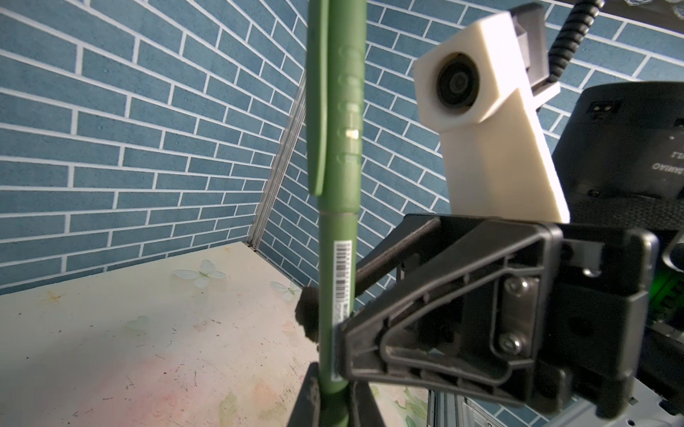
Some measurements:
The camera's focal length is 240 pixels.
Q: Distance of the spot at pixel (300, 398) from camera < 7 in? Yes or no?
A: Yes.
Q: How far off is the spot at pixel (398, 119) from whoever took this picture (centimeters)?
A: 63.4 cm.
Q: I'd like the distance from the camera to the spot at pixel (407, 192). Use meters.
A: 0.651 m.
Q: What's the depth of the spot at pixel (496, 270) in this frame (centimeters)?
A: 8.1 cm.
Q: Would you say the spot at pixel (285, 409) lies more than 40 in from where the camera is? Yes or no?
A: No.
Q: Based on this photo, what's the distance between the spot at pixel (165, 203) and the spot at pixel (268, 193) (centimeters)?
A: 32.3 cm.
